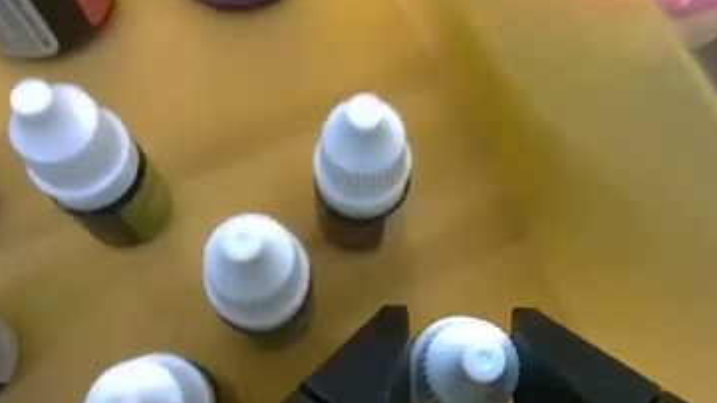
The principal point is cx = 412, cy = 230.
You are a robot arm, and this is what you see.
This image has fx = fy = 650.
In centimetres, how far is the small bottle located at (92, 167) from the fingertips along x, y and z, given camera axes x right, y up, z backward? Positive values mean it lies in that axis's positive direction from the fingertips. (-6.3, 2.9, 0.3)
